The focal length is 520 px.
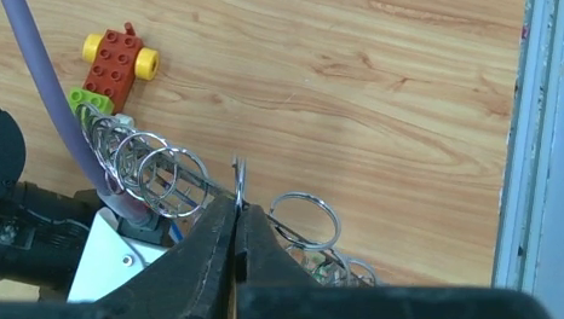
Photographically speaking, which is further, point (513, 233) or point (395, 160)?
point (513, 233)

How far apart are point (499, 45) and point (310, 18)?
0.18 meters

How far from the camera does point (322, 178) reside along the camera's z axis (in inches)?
17.81

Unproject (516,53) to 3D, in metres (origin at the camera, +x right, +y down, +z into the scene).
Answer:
(0.221, -0.100, 0.497)

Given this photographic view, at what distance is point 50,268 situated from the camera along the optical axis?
11.33 inches

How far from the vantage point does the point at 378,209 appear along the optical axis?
450mm

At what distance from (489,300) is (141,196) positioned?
22.2 cm

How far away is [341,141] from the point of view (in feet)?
1.51

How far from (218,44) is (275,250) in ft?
1.30

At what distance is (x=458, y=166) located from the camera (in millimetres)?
465

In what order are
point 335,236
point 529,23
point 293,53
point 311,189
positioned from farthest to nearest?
point 529,23 > point 293,53 > point 311,189 > point 335,236

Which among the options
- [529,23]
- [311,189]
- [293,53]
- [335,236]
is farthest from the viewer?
[529,23]

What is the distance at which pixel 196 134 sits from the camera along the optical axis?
45.2 centimetres

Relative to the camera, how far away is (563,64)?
21.31 inches

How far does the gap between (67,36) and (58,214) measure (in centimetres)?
23.4

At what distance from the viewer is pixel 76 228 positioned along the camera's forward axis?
29.5 cm

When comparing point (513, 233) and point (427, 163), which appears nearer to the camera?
point (427, 163)

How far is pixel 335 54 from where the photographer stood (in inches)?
18.94

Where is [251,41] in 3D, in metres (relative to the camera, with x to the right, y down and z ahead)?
(-0.029, -0.109, 0.477)

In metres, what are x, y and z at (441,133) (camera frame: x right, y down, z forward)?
(0.142, -0.024, 0.471)

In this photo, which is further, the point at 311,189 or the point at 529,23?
the point at 529,23

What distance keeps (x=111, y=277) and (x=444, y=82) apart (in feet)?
1.17

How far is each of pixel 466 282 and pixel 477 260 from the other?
2.1 centimetres
